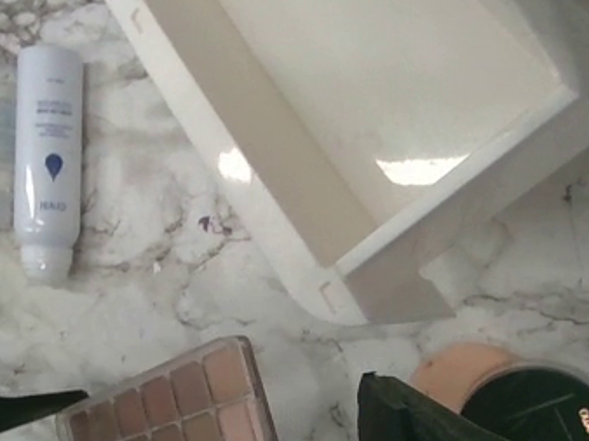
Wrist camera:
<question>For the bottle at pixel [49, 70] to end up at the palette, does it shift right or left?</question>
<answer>right</answer>
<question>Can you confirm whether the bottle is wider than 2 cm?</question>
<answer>yes</answer>
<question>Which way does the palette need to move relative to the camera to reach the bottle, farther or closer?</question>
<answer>farther</answer>
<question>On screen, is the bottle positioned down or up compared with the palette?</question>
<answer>up</answer>
